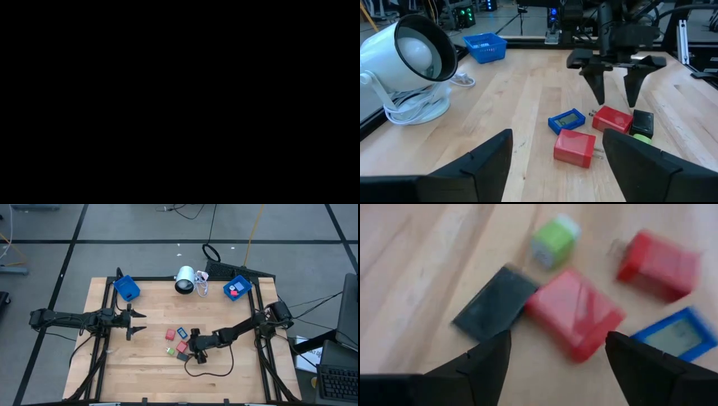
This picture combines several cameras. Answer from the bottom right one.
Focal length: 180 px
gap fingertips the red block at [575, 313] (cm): 2.3
